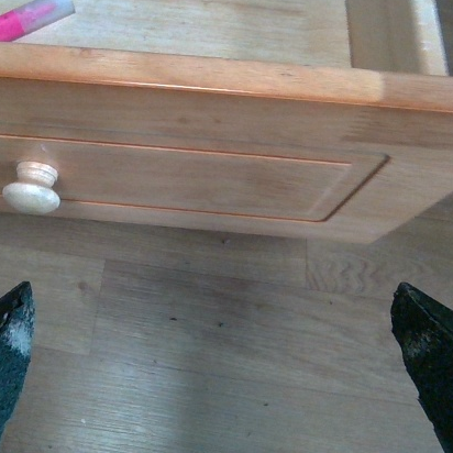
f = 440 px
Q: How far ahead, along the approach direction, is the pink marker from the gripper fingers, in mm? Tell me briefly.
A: 222 mm along the approach axis.
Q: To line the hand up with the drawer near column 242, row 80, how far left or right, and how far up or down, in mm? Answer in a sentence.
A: Translate 15 mm right and 32 mm up.
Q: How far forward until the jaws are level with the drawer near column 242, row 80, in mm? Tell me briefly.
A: About 60 mm along the axis.
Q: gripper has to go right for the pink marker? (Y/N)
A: N
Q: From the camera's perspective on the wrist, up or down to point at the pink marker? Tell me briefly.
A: Up, toward the pink marker.
